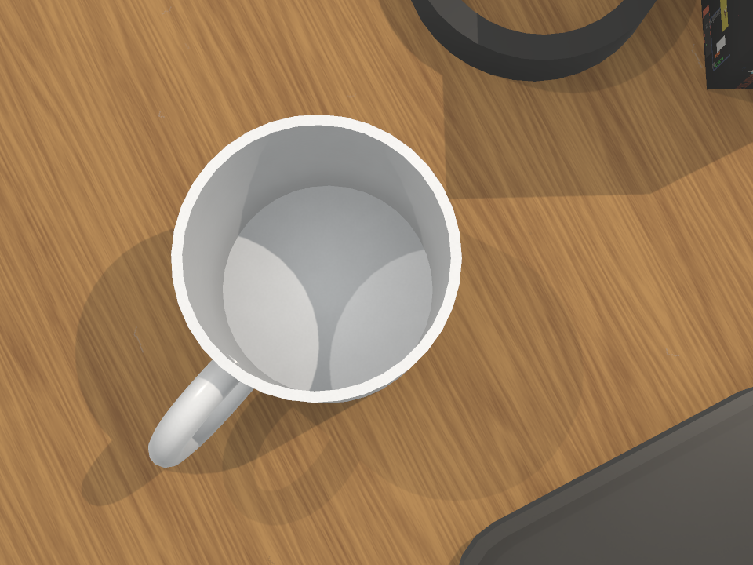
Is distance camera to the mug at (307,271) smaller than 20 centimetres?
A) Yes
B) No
B) No
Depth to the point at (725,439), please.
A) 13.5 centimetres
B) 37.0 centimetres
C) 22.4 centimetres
B) 37.0 centimetres
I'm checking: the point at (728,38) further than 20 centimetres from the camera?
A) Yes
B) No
A) Yes
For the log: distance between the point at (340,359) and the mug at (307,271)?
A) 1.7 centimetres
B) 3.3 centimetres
B) 3.3 centimetres
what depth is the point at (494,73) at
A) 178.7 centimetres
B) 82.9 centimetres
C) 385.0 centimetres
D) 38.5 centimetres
D) 38.5 centimetres
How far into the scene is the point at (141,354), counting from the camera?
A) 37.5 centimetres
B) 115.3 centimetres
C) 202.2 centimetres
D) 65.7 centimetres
A) 37.5 centimetres
